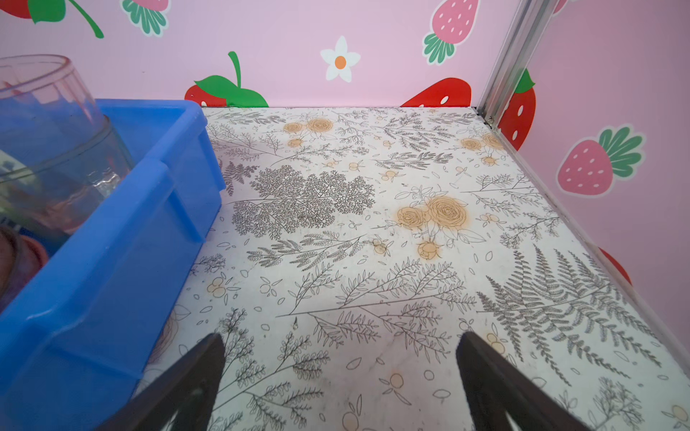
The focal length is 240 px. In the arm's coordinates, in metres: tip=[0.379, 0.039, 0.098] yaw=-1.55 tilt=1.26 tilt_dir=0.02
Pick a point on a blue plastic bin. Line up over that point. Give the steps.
Blue plastic bin: pixel (68, 382)
Going straight down, the gripper lands at: (336, 397)
Gap right in the image ≈ -0.122 m
Gap up in the image ≈ -0.003 m
Image right, in the arm's axes = (cos(yaw), sin(yaw)) = (cos(-1.55), sin(-1.55)) = (0.021, -1.000)
Image up, in the arm's axes = (-sin(yaw), cos(yaw)) = (1.000, 0.021)
Move = gap right × image right + gap up × image up = -0.122 × (0.021, -1.000) + (-0.003) × (1.000, 0.021) = (-0.006, 0.122) m
Goal = tip + move = (0.379, 0.039) + (-0.006, 0.122) = (0.373, 0.161) m
Distance to move = √((-0.006)² + 0.122²) = 0.122 m
Lined up before moving (within 0.02 m)? 0.122 ≥ 0.02, so no
